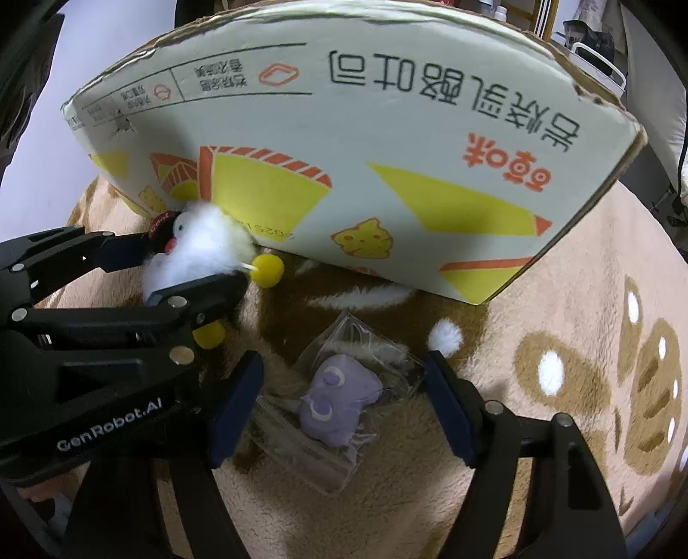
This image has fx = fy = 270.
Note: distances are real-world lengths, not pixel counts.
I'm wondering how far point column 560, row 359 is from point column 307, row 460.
Point column 307, row 460 and point column 560, row 359 sit about 12.8cm from each other.
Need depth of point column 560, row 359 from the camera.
Measured from the camera, point column 560, row 359 is 9.5cm away.
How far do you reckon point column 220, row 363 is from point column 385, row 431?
As the crow flies, point column 220, row 363 to point column 385, row 431 is 7.7cm.
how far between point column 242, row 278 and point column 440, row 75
The distance of point column 242, row 278 from point column 440, row 75 is about 10.9cm.
